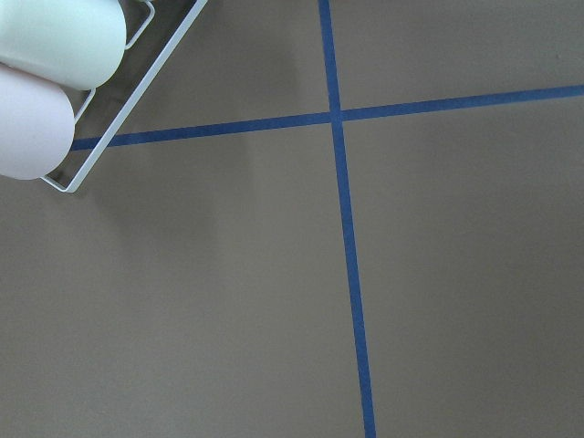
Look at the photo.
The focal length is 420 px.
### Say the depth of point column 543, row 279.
Estimated at 0.387m.

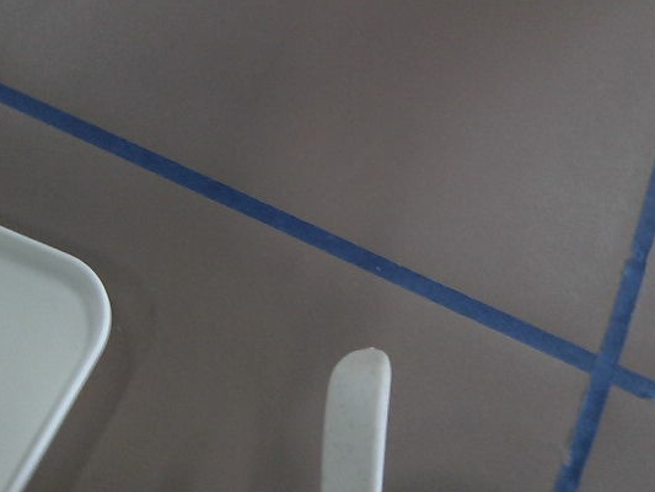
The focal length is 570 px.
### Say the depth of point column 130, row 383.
Estimated at 0.252m.

